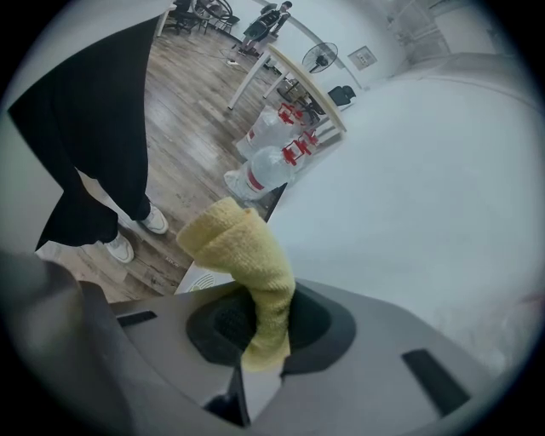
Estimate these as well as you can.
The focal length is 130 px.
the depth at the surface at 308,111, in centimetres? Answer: Around 215.6 centimetres.
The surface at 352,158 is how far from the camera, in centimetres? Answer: Estimated at 70.3 centimetres.
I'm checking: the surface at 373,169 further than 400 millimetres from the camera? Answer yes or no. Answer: yes
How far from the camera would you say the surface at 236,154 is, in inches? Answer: Roughly 39.7 inches from the viewpoint.
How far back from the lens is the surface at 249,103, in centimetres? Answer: 129.5 centimetres or so.
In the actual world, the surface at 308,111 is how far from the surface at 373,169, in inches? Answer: About 98.2 inches.
